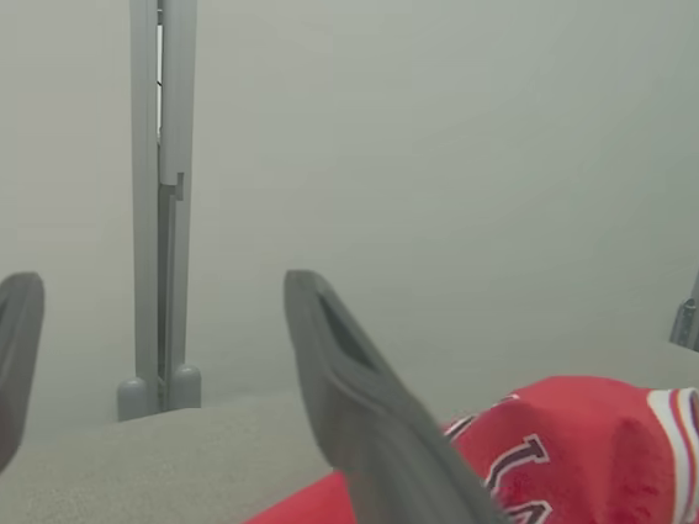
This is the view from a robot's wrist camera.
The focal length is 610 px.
the jersey at [598, 487] camera distance = 11.2 inches
measured depth of the spot at [541, 111] = 36.7 inches
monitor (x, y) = not visible
